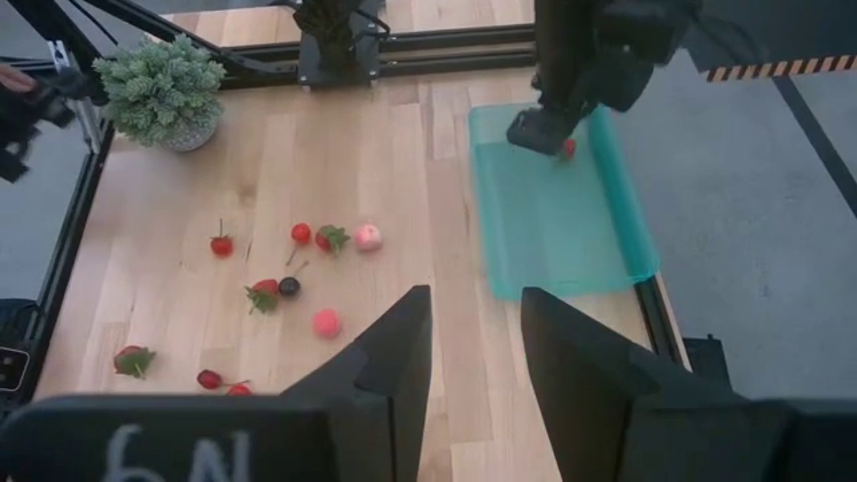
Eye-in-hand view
lateral correction for the round pink fruit seen at (326, 319) ... Left
the round pink fruit seen at (326, 319) depth value ... 503 millimeters
